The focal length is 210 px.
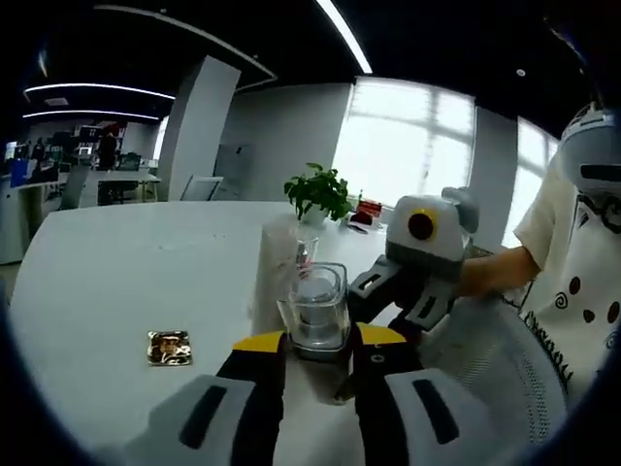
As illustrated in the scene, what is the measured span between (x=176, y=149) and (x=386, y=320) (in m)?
2.835

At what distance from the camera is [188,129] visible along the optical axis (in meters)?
2.074

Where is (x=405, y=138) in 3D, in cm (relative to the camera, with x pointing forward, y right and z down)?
(217.5, 111.0, -116.1)

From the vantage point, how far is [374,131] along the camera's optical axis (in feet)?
7.639

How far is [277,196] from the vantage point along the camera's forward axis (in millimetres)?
2895

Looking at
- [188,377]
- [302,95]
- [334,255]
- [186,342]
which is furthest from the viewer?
[302,95]

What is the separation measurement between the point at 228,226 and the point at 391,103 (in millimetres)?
2572

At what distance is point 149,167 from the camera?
3186mm

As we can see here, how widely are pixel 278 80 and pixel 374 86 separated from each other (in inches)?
63.99

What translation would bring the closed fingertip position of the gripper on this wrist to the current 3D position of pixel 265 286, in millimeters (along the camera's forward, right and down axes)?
(72, -48, 4)

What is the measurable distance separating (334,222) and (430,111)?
2.093m

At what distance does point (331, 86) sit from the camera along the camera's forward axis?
95.81 inches

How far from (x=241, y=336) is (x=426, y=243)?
0.889 ft

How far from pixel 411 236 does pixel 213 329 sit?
289 mm

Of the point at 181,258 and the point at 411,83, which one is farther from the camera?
the point at 411,83

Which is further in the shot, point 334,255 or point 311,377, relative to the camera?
point 334,255

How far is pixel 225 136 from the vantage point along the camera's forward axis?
3.255 m

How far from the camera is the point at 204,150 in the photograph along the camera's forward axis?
2449 mm

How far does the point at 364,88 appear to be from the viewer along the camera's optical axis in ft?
7.533

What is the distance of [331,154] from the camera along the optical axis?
8.328ft

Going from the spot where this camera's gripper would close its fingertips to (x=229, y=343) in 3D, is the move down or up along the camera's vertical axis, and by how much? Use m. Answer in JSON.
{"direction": "down", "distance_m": 0.106}

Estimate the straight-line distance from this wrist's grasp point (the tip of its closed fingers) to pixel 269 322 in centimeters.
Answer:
11.4

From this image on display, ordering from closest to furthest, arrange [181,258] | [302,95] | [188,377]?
[188,377] < [181,258] < [302,95]

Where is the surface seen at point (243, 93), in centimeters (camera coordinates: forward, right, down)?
(308.7, -138.2, -264.5)

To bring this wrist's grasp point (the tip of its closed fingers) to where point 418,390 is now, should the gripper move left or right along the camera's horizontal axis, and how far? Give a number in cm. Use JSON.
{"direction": "right", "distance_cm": 3.4}

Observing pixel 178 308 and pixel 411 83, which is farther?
pixel 411 83

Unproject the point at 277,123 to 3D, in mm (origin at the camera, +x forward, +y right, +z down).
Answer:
(2816, -592, -1673)
